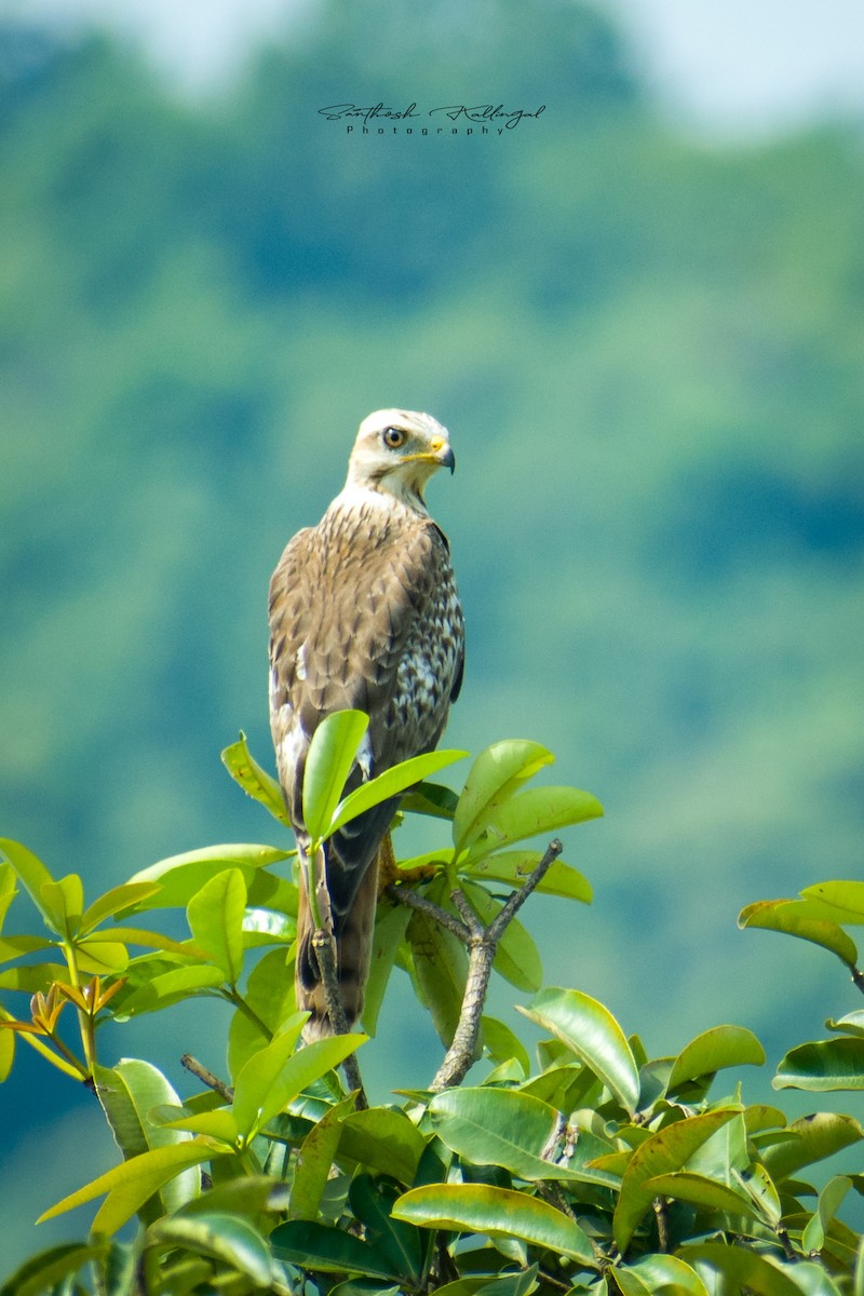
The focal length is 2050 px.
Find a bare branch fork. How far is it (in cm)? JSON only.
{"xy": [475, 959], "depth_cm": 147.2}
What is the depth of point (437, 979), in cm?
178.9
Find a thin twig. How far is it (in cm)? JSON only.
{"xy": [332, 977], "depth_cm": 133.3}
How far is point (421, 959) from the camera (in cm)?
180.5
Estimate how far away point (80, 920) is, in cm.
137.9
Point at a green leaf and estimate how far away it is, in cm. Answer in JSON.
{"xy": [494, 1217], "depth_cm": 125.3}
